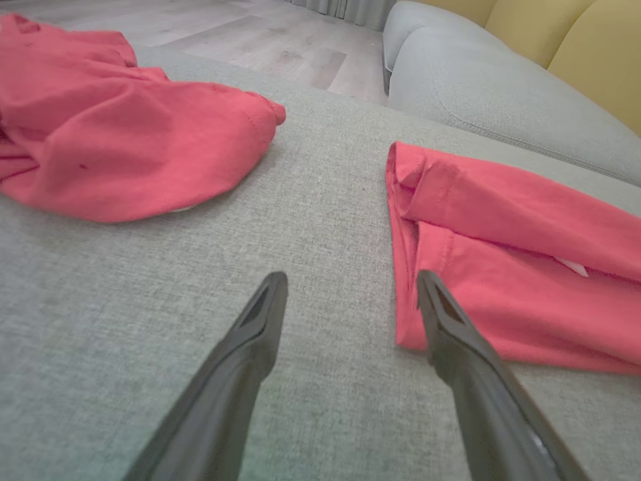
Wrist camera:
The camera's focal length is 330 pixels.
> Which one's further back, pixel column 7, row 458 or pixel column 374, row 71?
pixel column 374, row 71
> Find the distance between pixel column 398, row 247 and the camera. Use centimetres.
15.2
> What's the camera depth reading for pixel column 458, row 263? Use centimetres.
14.2
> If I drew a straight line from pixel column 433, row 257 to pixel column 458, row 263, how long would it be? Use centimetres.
1.4
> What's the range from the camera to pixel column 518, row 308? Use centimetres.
12.4
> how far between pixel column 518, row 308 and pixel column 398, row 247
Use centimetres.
5.7
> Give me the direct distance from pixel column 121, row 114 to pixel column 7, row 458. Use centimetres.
12.3
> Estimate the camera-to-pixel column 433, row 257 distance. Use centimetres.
13.8
